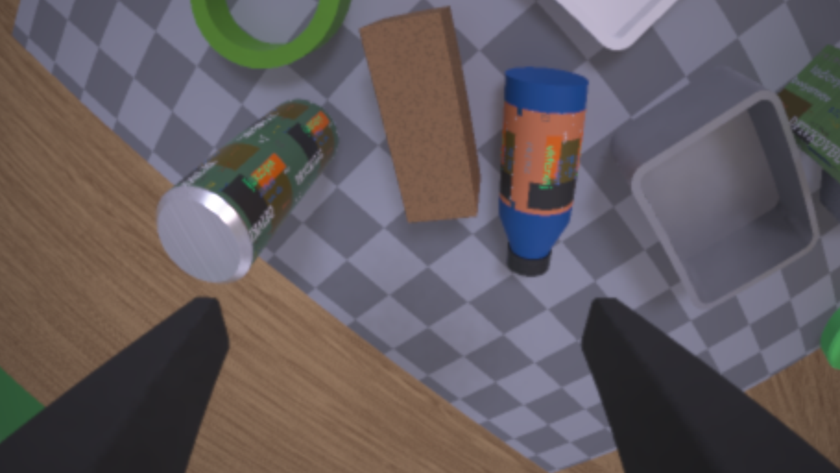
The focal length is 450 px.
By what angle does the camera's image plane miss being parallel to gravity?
56 degrees
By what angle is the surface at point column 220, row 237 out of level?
0 degrees
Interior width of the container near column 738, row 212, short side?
9.1 centimeters
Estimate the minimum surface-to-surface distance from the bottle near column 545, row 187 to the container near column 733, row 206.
2.4 centimeters
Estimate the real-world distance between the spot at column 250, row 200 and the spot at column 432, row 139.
9.6 centimeters
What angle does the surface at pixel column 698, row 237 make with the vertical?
90 degrees
